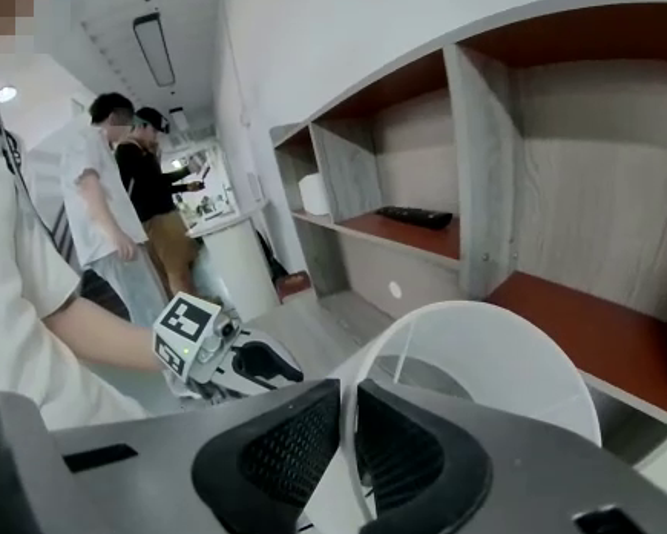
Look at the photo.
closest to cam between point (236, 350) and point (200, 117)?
point (236, 350)
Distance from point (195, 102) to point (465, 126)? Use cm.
around 476.7 centimetres
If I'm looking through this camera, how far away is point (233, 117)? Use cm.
around 190.7 centimetres
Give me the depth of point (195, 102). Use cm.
around 320.0 centimetres
